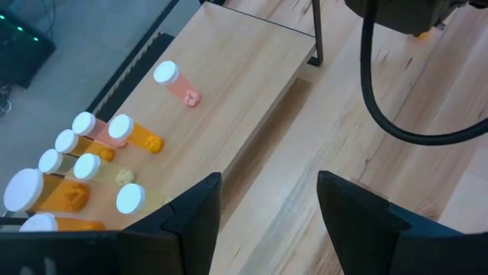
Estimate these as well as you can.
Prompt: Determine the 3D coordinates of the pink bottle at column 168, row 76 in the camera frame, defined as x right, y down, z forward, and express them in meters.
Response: (-0.081, -0.066, 0.257)

